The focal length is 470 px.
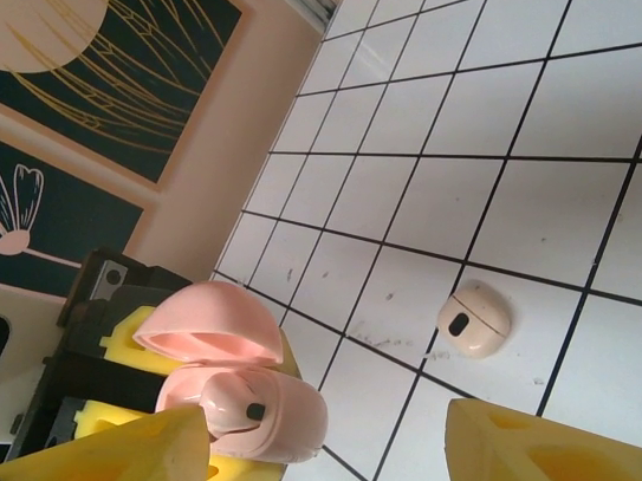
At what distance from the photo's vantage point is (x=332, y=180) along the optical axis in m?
0.582

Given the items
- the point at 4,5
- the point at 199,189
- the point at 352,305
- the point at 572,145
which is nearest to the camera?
the point at 572,145

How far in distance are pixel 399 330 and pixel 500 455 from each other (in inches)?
14.07

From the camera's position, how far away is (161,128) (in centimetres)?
70.4

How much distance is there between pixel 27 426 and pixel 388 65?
56.3cm

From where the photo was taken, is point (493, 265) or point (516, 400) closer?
point (516, 400)

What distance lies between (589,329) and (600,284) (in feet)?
0.104

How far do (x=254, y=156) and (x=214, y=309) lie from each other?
674 mm

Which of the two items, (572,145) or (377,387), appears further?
(377,387)

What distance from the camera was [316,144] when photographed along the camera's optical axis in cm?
64.3

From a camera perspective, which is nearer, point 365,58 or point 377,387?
point 377,387

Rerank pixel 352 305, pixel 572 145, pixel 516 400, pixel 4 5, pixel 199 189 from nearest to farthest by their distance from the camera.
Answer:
pixel 516 400
pixel 572 145
pixel 352 305
pixel 4 5
pixel 199 189

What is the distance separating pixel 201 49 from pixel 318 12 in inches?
8.87

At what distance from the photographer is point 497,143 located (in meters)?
0.425

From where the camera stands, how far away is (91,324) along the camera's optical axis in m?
0.148

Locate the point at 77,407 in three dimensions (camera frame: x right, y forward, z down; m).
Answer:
(-0.076, 0.141, 0.052)

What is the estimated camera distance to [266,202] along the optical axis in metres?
0.674

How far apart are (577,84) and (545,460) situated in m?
0.404

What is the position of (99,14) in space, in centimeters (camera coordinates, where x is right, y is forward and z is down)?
(-30.1, 63.5, -30.8)

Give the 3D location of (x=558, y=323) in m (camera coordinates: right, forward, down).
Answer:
(0.165, 0.323, 0.058)

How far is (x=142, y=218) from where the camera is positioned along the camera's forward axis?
704 mm

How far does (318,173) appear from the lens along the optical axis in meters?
0.610

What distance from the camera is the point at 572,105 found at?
1.264 ft
